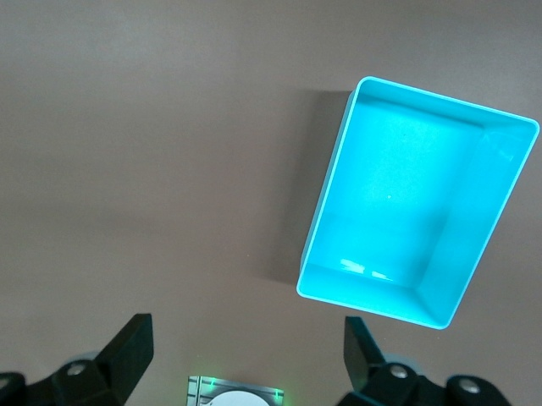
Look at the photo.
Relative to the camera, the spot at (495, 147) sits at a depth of 47 cm.
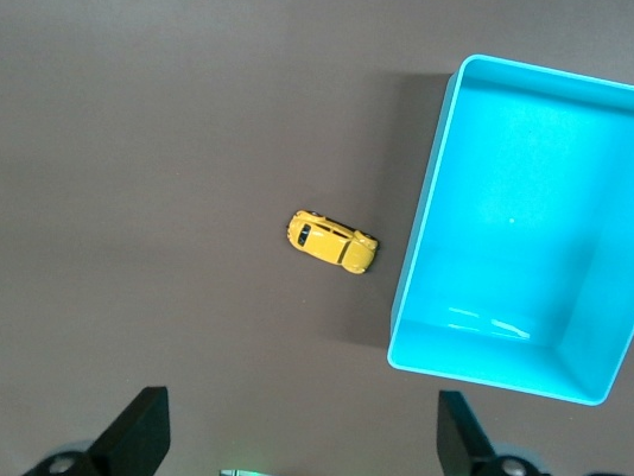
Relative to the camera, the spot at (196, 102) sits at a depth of 52 cm.
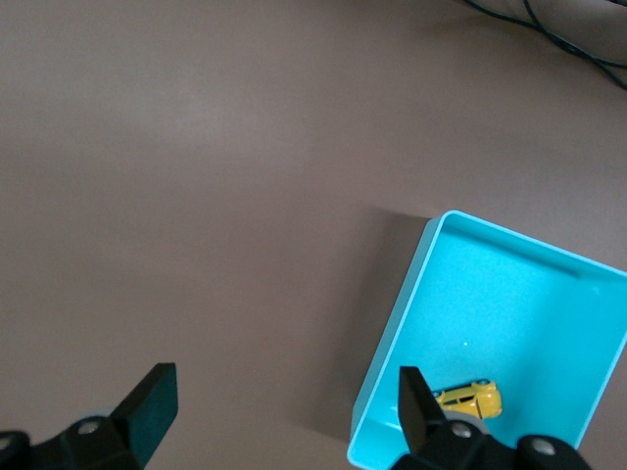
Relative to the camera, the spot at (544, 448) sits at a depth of 9 cm.
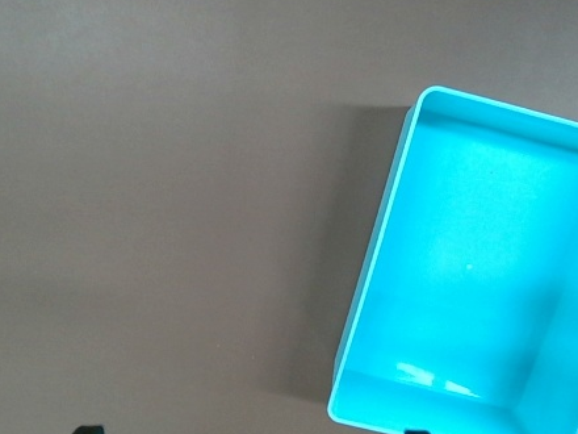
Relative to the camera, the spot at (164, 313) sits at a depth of 57 cm.
